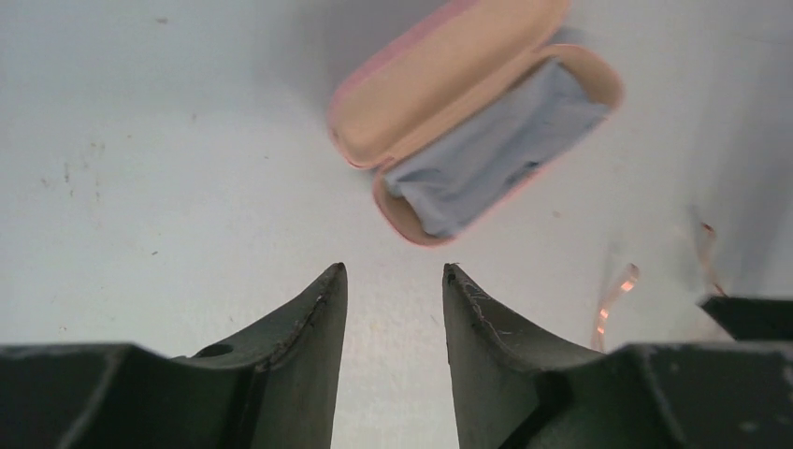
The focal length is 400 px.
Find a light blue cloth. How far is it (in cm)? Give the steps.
Position in the image: (458, 177)
Edge pixels: (414, 209), (578, 83)
Size in pixels = √((578 − 414)² + (209 − 83)²) = 207 px
True size ≈ 12.7 cm
Depth = focal length × true size ÷ size in pixels = 400 × 12.7 ÷ 207 = 24.5 cm
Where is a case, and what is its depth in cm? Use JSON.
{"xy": [471, 51], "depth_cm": 23.0}
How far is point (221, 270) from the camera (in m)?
0.23
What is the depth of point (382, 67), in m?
0.22
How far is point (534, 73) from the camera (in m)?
0.26
